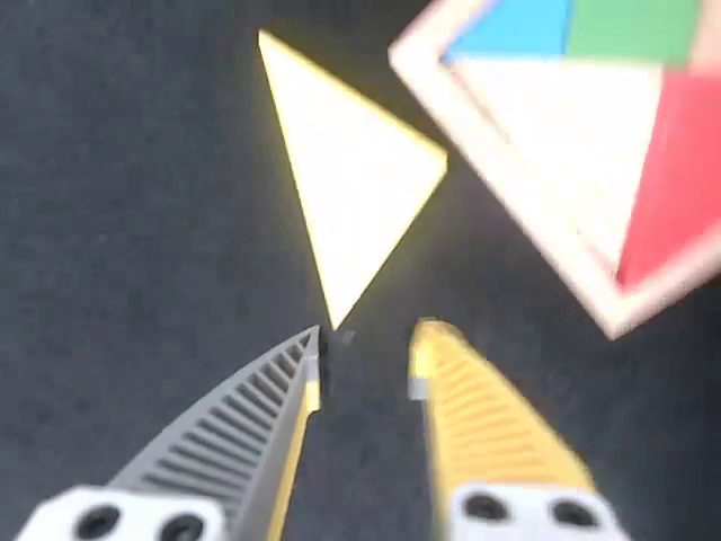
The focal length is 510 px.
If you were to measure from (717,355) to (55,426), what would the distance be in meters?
0.28

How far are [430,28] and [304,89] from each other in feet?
0.14

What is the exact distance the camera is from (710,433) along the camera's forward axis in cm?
20.8

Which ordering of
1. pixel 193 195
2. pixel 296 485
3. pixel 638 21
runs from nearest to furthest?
pixel 638 21
pixel 193 195
pixel 296 485

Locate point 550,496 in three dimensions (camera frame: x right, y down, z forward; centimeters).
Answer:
(2.9, 3.3, 7.3)

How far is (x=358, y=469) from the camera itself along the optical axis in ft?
0.74

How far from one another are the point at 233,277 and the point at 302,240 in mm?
31

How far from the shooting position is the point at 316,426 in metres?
0.22

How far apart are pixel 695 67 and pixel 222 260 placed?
0.549 feet

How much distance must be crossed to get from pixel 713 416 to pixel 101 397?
25.3cm

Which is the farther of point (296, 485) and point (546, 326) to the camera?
point (296, 485)

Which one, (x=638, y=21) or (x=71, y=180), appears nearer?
(x=638, y=21)

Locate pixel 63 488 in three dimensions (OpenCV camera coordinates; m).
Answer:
(-0.136, 0.107, 0.245)

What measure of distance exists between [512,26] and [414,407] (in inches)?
5.68

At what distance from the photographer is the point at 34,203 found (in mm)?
188

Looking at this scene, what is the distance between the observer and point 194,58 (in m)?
0.17

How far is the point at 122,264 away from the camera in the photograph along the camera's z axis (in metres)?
0.20

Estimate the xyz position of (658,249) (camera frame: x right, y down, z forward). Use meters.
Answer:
(0.106, -0.005, 0.176)

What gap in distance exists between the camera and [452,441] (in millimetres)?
91

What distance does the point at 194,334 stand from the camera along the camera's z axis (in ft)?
0.67

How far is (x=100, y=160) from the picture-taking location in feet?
0.59

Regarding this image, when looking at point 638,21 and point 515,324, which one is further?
point 515,324

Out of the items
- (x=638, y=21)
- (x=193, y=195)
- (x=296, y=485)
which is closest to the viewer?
(x=638, y=21)
